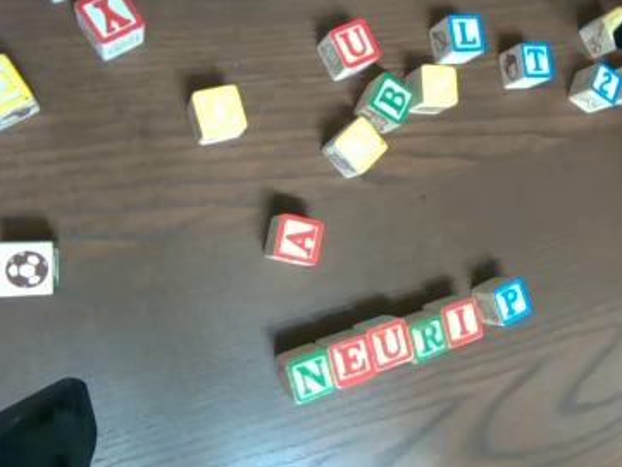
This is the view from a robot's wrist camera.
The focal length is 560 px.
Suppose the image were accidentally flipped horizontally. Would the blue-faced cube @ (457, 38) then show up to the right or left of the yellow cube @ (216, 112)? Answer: Left
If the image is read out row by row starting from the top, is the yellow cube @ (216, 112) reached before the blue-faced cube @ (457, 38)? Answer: No
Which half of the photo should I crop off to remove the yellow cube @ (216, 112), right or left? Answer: Left
